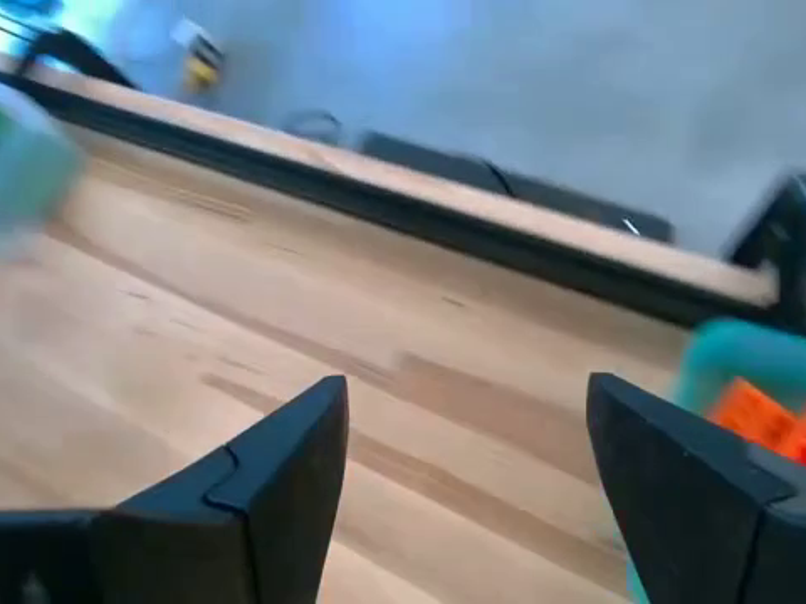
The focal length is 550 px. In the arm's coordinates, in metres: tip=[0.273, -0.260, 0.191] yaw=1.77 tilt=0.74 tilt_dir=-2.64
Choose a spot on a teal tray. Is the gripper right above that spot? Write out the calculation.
Teal tray: pixel (783, 361)
Spot straight below the gripper: (537, 458)
Gap right in the image: about 0.116 m
Gap up in the image: about 0.040 m
Image right, in the arm's axes = (cos(yaw), sin(yaw)) = (cos(1.77), sin(1.77)) = (-0.198, 0.980)
Image up, in the arm's axes = (-sin(yaw), cos(yaw)) = (-0.980, -0.198)
Move = gap right * image right + gap up * image up = 0.116 * (-0.198, 0.980) + 0.040 * (-0.980, -0.198) = (-0.062, 0.106) m
New position = tip + move = (0.273, -0.260) + (-0.062, 0.106) = (0.211, -0.154) m
Length of the move = sqrt((-0.062)^2 + 0.106^2) = 0.123 m
Lined up (within 0.02 m)? 0.123 >= 0.02, so no
